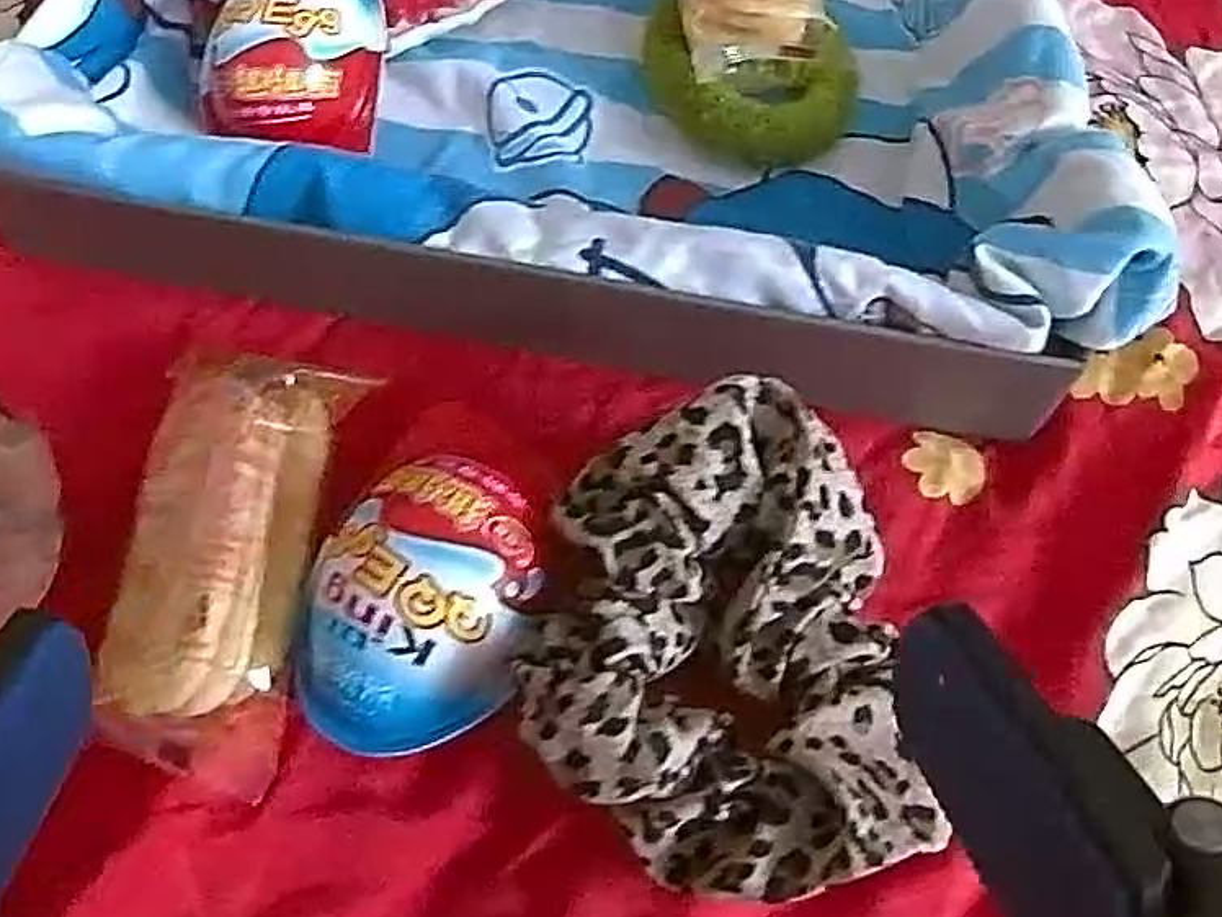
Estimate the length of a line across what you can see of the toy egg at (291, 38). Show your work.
True size ≈ 5.3 cm
Endpoints: (209, 28), (386, 51)
Size in pixels = √((386 − 209)² + (51 − 28)²) = 178 px
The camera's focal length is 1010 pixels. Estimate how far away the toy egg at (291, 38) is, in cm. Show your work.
Depth = focal length × true size / size in pixels = 1010 × 5.3 / 178 = 30.1 cm
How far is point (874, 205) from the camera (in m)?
0.27
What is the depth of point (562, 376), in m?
0.25
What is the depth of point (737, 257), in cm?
22.6
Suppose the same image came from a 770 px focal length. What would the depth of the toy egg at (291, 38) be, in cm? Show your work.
Depth = focal length × true size / size in pixels = 770 × 5.3 / 178 = 22.9 cm
